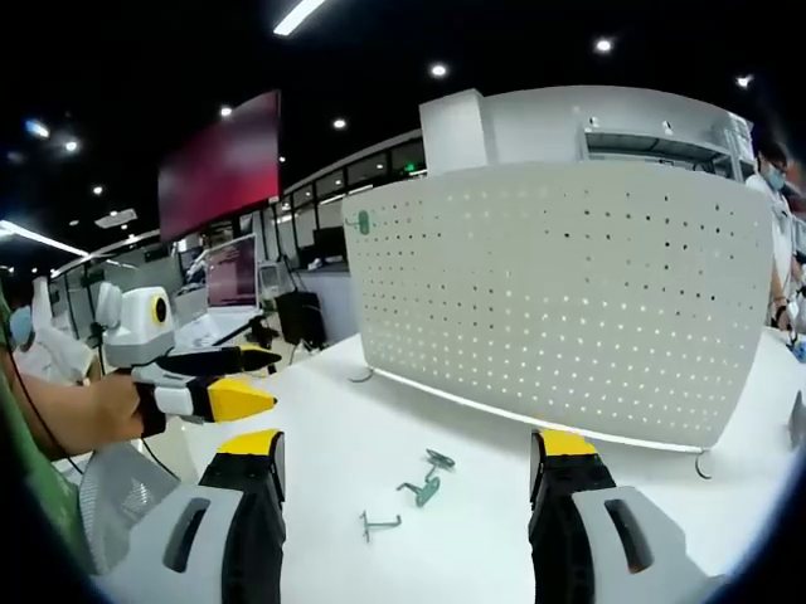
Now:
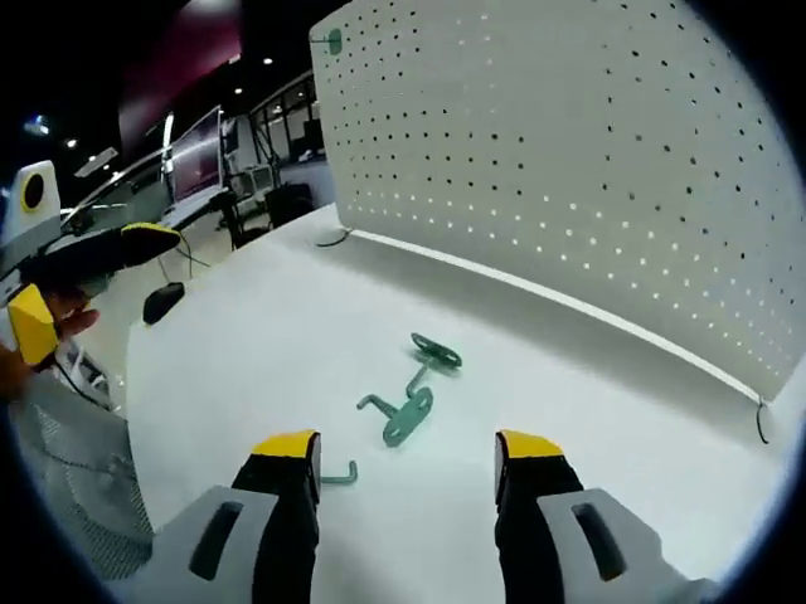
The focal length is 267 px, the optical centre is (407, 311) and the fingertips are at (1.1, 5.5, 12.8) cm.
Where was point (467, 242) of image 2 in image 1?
[469, 383]
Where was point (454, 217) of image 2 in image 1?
[455, 369]
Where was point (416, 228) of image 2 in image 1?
[427, 373]
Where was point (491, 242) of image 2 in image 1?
[487, 384]
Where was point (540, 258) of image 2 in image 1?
[520, 397]
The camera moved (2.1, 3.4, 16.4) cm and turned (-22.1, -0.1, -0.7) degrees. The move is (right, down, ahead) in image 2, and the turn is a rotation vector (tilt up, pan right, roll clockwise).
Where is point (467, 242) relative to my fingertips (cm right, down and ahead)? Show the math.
Match in image 1: (469, 383)
Lens distortion: too large to triangulate
Estimated depth ≈ 28.3 cm
Right of the camera ≈ 6.7 cm
Down from the camera ≈ -7.7 cm
Offset = (right, down, depth) − fingertips = (6.7, -7.7, 28.3) − (1.1, 5.5, 12.8) = (5.6, -13.2, 15.5) cm
If I closed now, would that point be between the fingertips? no
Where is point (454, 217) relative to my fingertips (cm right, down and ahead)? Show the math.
Match in image 1: (455, 369)
Lens distortion: too large to triangulate
Estimated depth ≈ 27.5 cm
Right of the camera ≈ 5.1 cm
Down from the camera ≈ -10.3 cm
Offset = (right, down, depth) − fingertips = (5.1, -10.3, 27.5) − (1.1, 5.5, 12.8) = (4.0, -15.8, 14.7) cm
If I closed now, would that point be between the fingertips? no
